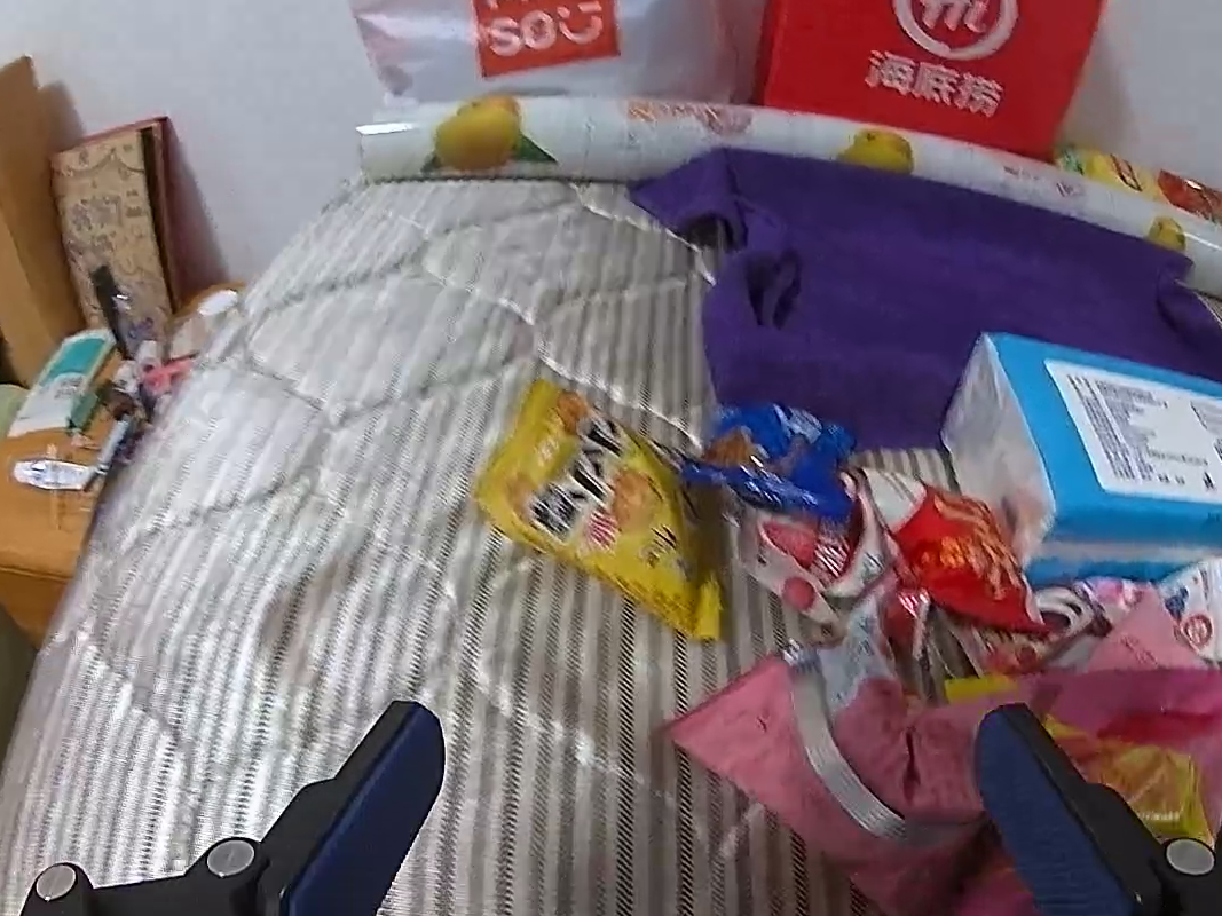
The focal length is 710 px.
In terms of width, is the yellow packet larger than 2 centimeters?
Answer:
yes
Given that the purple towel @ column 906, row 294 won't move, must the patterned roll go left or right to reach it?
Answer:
right
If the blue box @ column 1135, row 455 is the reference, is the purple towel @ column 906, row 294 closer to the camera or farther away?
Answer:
farther
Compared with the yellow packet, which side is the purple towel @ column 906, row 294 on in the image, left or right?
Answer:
right
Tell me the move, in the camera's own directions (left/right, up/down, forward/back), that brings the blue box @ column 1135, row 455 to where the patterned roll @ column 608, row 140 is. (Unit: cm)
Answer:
left 21.3 centimeters, up 20.6 centimeters and forward 16.2 centimeters
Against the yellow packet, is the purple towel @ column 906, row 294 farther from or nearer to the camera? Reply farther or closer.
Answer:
farther
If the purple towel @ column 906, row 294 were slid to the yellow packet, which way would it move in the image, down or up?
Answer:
down
